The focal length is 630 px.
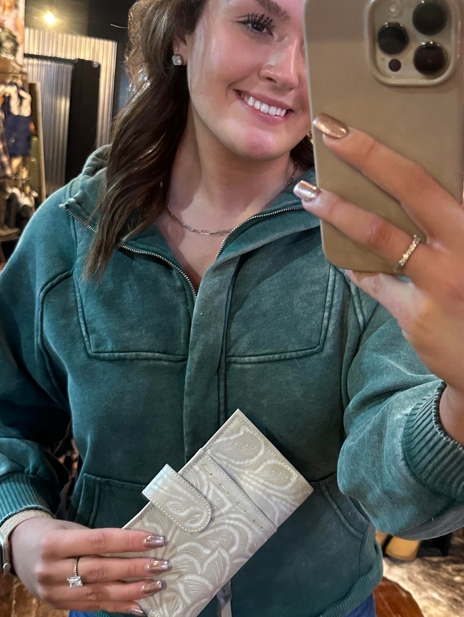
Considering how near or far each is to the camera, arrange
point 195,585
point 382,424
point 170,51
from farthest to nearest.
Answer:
point 170,51
point 195,585
point 382,424

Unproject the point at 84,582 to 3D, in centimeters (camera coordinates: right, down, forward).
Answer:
(-17, 31, 72)

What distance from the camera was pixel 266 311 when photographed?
2.60 feet

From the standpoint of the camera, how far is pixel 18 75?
420 centimetres

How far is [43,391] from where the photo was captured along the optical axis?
98 centimetres

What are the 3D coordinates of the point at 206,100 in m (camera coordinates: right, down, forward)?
(-0.03, -0.27, 0.82)

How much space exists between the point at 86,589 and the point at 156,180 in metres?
0.54

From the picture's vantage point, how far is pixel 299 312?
0.78m

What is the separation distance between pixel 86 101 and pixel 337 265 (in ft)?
19.4

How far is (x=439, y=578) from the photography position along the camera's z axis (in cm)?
240

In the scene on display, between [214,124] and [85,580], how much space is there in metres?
0.57

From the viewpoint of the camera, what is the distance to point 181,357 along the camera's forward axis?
815mm

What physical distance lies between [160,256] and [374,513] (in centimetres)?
42

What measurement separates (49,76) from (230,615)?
5.89 m

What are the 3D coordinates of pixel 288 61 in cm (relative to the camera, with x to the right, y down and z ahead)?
(7, -29, 75)

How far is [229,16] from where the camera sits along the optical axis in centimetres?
78

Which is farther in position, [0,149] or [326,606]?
[0,149]

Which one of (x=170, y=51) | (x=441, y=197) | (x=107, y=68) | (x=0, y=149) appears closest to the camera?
(x=441, y=197)

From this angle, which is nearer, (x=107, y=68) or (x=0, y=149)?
(x=0, y=149)

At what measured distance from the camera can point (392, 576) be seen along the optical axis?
2.39 metres

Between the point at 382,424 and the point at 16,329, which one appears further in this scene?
the point at 16,329

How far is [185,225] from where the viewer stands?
0.91m

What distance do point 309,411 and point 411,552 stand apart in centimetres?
197
